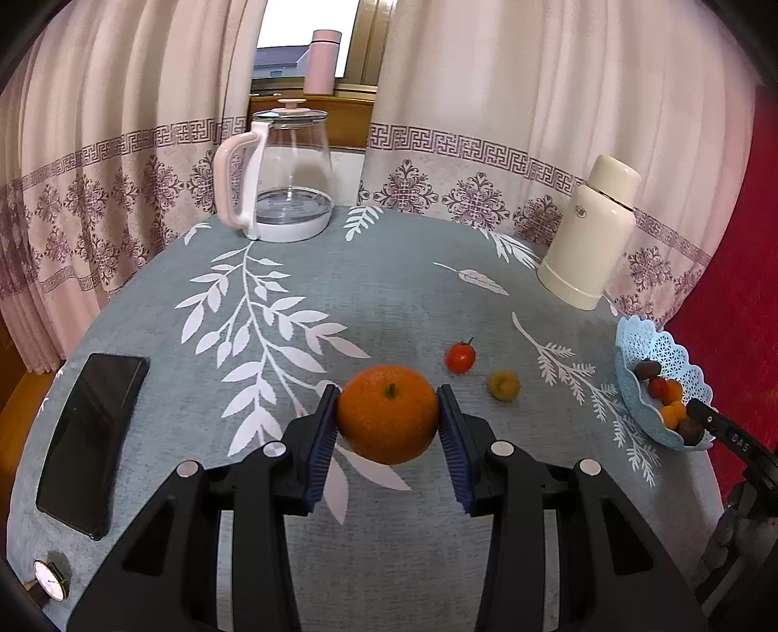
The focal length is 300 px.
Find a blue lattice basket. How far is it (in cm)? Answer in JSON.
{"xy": [632, 341], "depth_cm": 31.4}
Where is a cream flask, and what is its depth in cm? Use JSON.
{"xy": [591, 234], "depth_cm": 35.7}
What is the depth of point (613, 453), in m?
0.208
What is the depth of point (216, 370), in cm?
21.8
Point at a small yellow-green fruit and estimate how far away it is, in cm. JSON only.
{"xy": [503, 385], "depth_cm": 24.0}
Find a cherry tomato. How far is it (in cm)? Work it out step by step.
Location: (460, 358)
Edges: (444, 362), (476, 353)
Apparent size = √((476 − 444)² + (362 − 353)²) = 33 px
True size ≈ 3.0 cm
Depth = focal length × true size ÷ apparent size = 300 × 3.0 ÷ 33 = 27.3 cm
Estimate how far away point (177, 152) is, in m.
0.445
